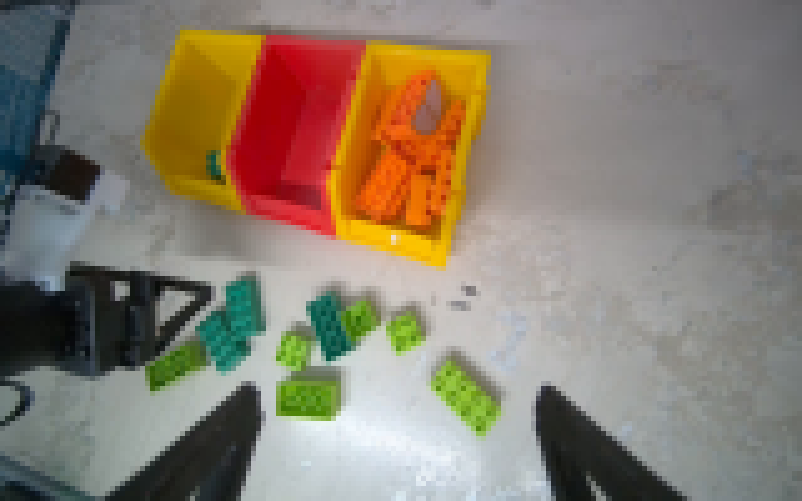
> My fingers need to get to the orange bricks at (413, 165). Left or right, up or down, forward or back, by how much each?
right: 2.1 cm, up: 2.4 cm, forward: 24.7 cm
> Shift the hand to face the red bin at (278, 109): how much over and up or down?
left: 13.5 cm, up: 7.3 cm
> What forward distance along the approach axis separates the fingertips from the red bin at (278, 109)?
30.7 cm
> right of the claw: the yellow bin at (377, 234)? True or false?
false
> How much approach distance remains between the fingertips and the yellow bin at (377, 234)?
19.9 cm
